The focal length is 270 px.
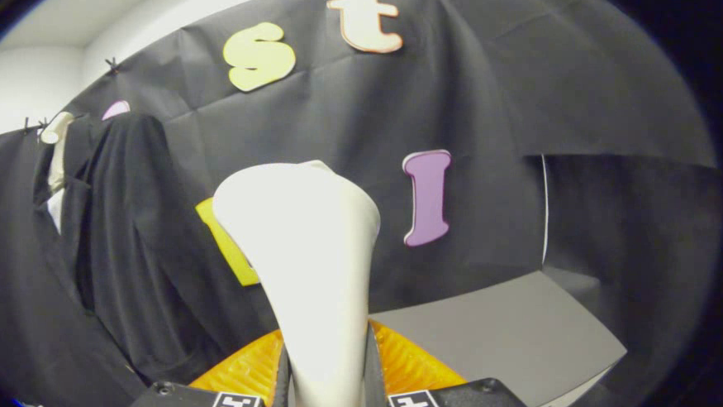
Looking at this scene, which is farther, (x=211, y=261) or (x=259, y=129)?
(x=259, y=129)

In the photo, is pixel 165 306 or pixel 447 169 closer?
pixel 165 306

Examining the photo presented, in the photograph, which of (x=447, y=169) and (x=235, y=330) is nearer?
(x=235, y=330)

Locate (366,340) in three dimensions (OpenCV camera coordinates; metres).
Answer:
(0.004, 0.079, 0.119)

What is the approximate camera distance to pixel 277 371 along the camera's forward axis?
0.08m

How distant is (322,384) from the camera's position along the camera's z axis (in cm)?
9.3

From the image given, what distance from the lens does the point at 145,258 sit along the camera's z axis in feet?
0.79

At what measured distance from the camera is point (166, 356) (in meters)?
0.23

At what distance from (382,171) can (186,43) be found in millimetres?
857

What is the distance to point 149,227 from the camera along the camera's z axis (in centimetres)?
25.3

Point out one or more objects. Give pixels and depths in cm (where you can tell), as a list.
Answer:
- grey tabletop (506, 332)
- white garment steamer (312, 265)
- black garment (138, 241): 23.9 cm
- pale hanger (55, 135)

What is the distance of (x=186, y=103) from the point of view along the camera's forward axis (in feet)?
2.09

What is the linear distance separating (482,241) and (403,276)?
0.901ft

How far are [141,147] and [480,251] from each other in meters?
0.88

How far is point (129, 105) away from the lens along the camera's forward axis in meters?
0.62

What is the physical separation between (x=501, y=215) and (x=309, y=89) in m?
0.69

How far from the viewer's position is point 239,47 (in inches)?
24.08

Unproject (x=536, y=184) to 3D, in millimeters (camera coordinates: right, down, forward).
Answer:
(557, -77, 705)
